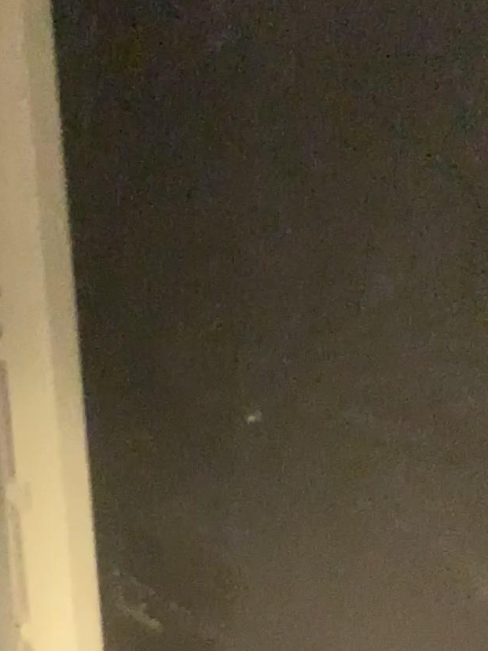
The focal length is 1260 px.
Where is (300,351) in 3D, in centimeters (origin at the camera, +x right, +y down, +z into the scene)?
(10, 5, 231)

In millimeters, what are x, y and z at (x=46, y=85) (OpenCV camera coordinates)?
(-503, -609, 3241)

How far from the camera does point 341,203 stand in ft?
7.01

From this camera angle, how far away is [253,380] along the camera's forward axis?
8.18ft

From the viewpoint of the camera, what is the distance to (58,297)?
3.21 meters

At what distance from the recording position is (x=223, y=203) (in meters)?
2.51

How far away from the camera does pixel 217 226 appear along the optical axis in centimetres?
255

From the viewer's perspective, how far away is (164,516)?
295 centimetres

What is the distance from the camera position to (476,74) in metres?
1.83

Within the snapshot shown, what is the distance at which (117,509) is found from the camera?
3168 millimetres

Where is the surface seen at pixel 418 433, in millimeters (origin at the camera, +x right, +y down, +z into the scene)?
(274, 172, 2026)

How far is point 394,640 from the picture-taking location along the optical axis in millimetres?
2140
